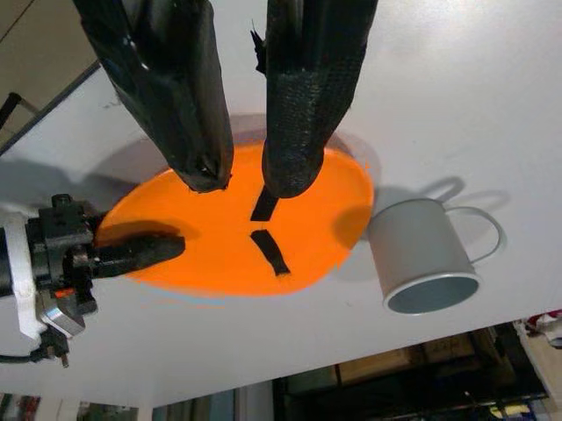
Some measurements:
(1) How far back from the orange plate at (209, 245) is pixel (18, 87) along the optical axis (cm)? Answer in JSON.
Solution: {"value_cm": 61}
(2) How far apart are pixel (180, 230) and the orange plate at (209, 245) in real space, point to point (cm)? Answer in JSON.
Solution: {"value_cm": 3}
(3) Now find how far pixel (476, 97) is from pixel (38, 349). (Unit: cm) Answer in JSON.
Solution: {"value_cm": 34}
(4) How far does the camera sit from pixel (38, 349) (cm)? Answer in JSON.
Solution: {"value_cm": 24}
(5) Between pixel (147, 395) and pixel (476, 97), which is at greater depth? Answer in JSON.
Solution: {"value": "pixel (147, 395)"}
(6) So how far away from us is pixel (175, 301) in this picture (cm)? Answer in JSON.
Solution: {"value_cm": 44}
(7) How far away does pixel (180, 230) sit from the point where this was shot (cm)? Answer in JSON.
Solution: {"value_cm": 30}
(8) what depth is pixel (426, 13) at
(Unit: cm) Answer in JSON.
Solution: {"value_cm": 19}
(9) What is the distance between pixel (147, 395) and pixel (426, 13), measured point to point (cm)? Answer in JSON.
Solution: {"value_cm": 96}
